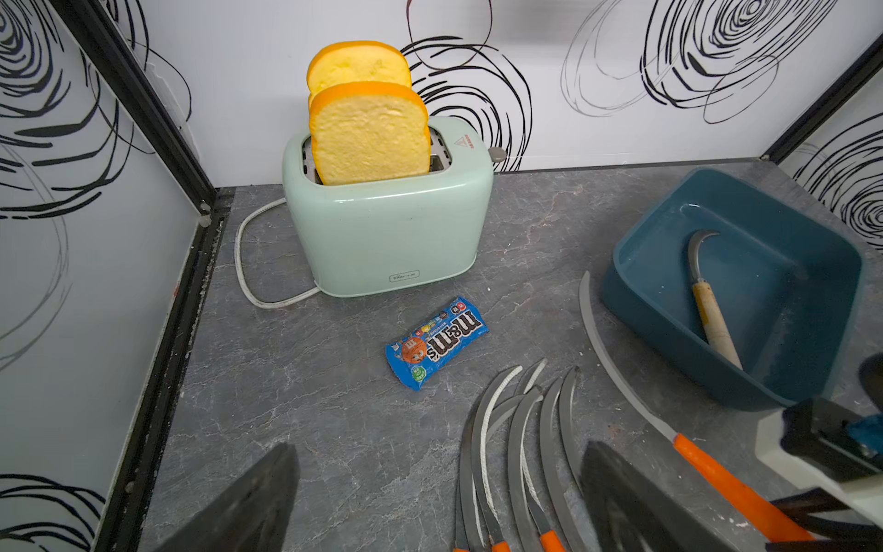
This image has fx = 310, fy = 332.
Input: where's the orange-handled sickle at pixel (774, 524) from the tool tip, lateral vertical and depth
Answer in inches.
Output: 10.1 in right / 6.9 in down / 2.7 in forward
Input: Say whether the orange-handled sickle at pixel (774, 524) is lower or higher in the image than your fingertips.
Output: lower
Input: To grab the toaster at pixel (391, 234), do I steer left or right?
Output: left
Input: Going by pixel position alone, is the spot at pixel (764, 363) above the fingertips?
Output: yes
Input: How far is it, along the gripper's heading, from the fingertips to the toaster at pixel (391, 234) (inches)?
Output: approximately 9.9 in
